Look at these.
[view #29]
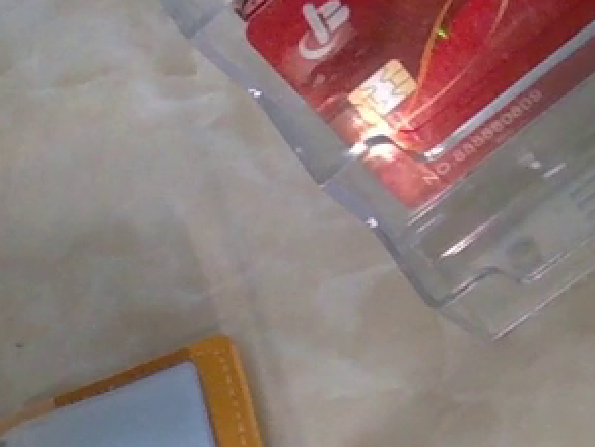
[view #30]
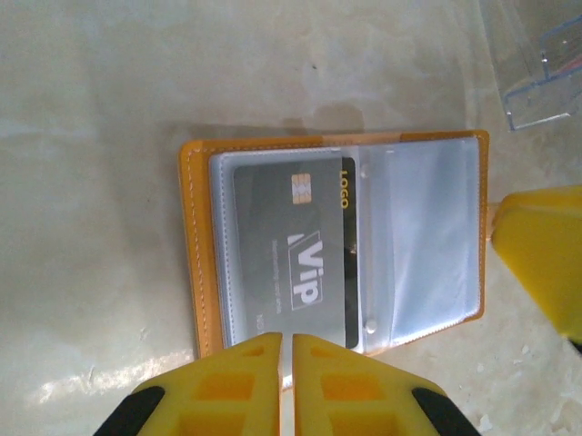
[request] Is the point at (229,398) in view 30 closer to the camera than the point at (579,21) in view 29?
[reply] Yes
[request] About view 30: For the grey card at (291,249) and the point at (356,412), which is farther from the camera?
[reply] The grey card at (291,249)
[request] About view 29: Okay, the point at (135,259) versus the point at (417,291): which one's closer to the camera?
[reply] The point at (417,291)
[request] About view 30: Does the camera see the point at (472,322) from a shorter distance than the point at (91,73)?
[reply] No
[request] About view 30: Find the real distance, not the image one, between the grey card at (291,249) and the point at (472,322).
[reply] Around 5.5 inches
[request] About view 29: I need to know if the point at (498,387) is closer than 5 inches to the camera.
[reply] No
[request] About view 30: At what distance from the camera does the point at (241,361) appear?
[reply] Around 2.9 inches
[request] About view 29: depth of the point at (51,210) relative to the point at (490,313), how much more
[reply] Around 2.3 inches
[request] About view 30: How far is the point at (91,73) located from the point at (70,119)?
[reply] Around 0.6 inches
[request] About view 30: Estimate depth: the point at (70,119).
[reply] Around 4.2 inches
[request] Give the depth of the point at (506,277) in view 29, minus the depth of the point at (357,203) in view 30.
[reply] 0.9 inches
